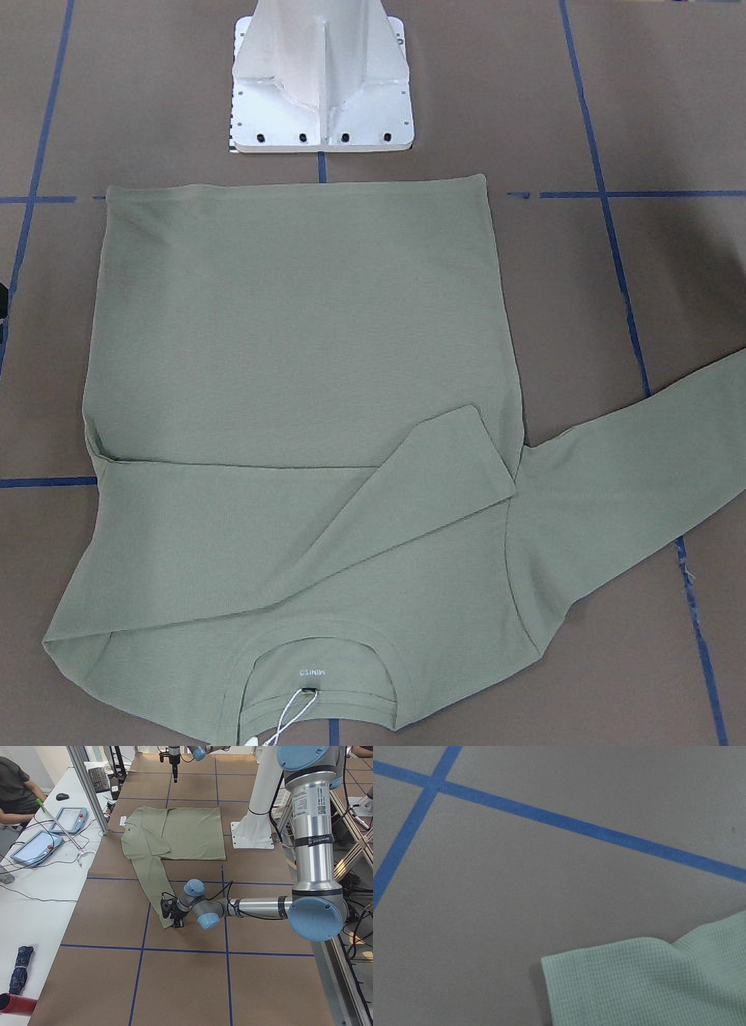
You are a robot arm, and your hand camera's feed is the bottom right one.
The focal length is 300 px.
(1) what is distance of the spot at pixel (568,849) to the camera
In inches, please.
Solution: 7.6
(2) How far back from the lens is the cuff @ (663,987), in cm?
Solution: 16.4
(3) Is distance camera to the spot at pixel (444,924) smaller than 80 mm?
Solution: No.
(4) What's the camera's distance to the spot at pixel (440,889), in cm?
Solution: 18.0
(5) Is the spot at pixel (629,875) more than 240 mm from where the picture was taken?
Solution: No.
